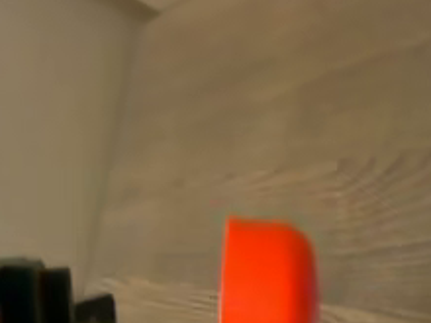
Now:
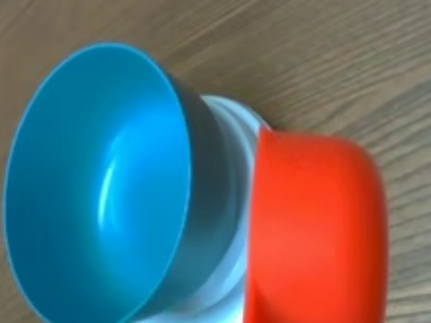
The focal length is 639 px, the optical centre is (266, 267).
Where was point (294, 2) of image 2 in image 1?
out of view
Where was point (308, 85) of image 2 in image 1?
out of view
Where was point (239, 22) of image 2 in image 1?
out of view
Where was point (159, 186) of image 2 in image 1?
out of view
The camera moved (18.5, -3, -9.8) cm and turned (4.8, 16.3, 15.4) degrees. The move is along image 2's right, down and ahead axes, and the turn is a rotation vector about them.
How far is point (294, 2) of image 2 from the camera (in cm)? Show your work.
In image 1: out of view, so can't triangulate
Depth by eye: about 40.9 cm
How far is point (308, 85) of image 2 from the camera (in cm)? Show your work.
In image 1: out of view, so can't triangulate
Depth by eye: about 39.9 cm
